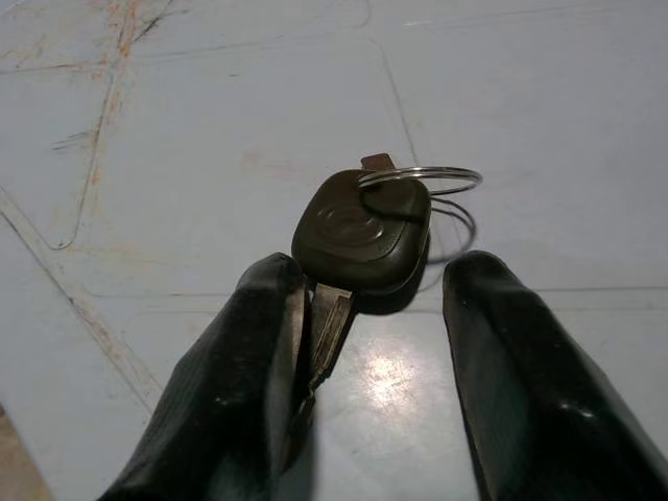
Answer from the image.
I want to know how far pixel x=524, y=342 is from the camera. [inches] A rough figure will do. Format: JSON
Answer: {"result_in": 3}
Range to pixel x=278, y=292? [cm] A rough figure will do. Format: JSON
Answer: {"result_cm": 8}
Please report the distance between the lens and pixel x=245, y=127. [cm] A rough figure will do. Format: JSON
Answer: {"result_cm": 14}
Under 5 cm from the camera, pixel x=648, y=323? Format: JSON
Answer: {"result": false}
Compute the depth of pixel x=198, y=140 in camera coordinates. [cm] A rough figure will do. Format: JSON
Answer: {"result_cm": 14}
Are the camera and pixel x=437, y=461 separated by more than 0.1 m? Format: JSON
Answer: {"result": false}
